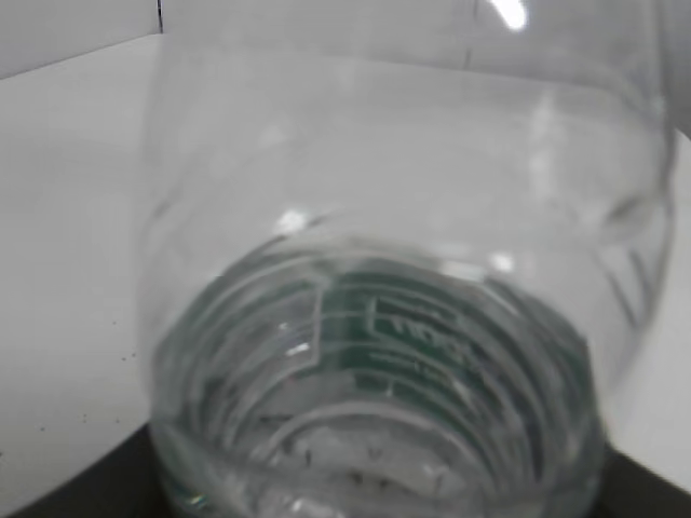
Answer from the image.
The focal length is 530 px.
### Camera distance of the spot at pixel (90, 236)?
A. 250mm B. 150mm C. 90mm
A

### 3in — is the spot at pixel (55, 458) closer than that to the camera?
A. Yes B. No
B

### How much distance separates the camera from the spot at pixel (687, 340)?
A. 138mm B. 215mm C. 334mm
B

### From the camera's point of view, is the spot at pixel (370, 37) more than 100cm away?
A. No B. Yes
A

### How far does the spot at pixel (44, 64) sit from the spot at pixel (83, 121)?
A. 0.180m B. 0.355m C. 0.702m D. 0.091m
A

